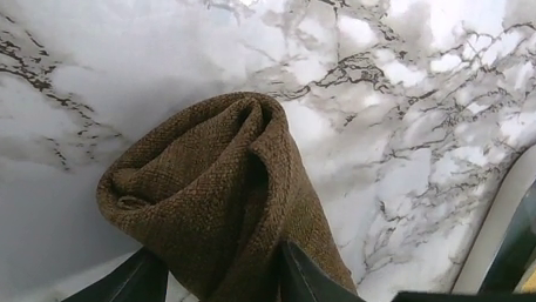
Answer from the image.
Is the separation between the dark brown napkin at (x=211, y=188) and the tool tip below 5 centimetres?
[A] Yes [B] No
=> [A] Yes
